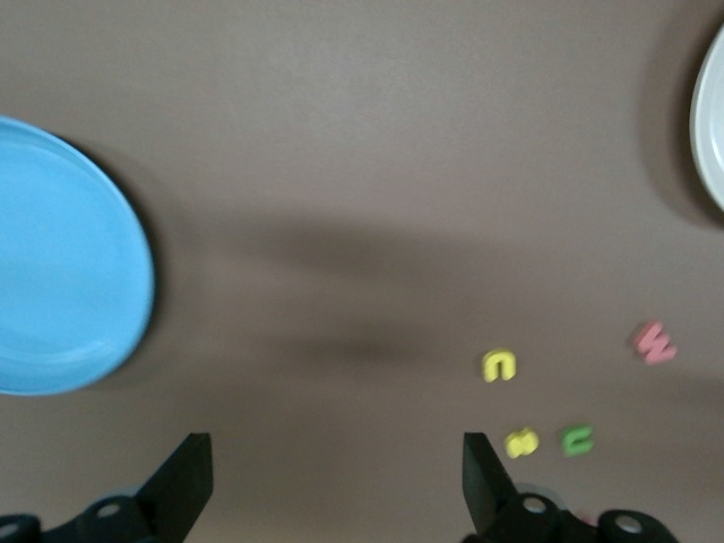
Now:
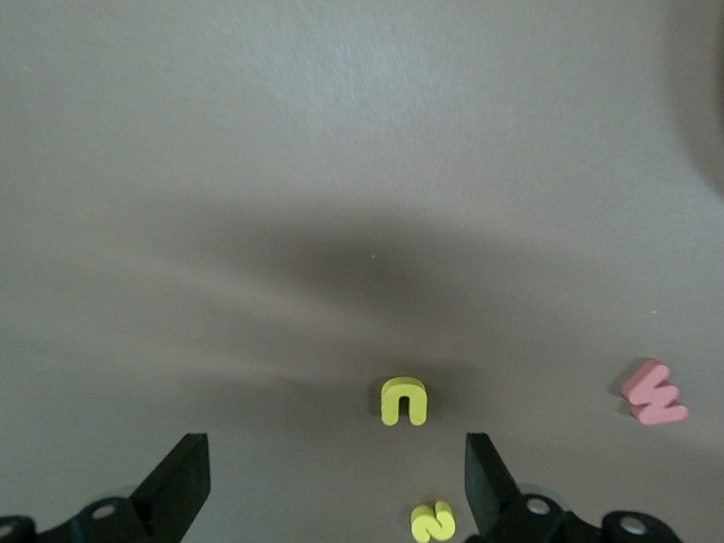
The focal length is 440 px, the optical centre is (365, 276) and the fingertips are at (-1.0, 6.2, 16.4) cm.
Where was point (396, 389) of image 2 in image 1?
[493, 358]
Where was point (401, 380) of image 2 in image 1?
[495, 352]
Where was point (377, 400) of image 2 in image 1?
[479, 366]
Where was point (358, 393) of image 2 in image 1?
[464, 361]
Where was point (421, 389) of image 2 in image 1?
[509, 356]
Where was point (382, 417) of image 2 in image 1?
[484, 377]
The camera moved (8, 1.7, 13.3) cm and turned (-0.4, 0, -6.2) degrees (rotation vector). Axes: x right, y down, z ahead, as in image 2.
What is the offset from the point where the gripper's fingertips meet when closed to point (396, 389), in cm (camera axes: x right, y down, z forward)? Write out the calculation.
In image 1: (493, 358)
Lens distortion: small
Without the rotation = (493, 358) rotated by (0.4, 0, 6.2) degrees = (483, 368)
Shift in x = 483 - 396 = 87 px
Pixels from centre = 483 - 365 = 118 px
Depth = (focal length × move right - pixels from centre × move ahead) / shift = (440 × 8 - 118 × 13.3) / 87 = (3520 - 1569.4) / 87 = 1950.6 / 87 = 22.4 cm
Right of the camera = (x - centre x) × depth / focal length = (396 - 365) × 22.4 / 440 = 1.6 cm
Down from the camera = (y - centre y) × depth / focal length = (389 - 276) × 22.4 / 440 = 5.8 cm
Offset = (right, down, depth) - fingertips = (1.6, 5.8, 22.4) - (-1.0, 6.2, 16.4) = (2.6, -0.4, 6.0) cm
Between the fingers? no
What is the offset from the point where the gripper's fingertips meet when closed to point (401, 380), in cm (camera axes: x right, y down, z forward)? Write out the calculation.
In image 1: (495, 352)
Lens distortion: small
Without the rotation = (495, 352) rotated by (0.4, 0, 6.2) degrees = (486, 362)
Shift in x = 486 - 401 = 85 px
Pixels from centre = 486 - 365 = 121 px
Depth = (focal length × move right - pixels from centre × move ahead) / shift = (440 × 8 - 121 × 13.3) / 85 = (3520 - 1609.3) / 85 = 1910.7 / 85 = 22.5 cm
Right of the camera = (x - centre x) × depth / focal length = (401 - 365) × 22.5 / 440 = 1.8 cm
Down from the camera = (y - centre y) × depth / focal length = (380 - 276) × 22.5 / 440 = 5.3 cm
Offset = (right, down, depth) - fingertips = (1.8, 5.3, 22.5) - (-1.0, 6.2, 16.4) = (2.8, -0.9, 6.1) cm
Between the fingers? no
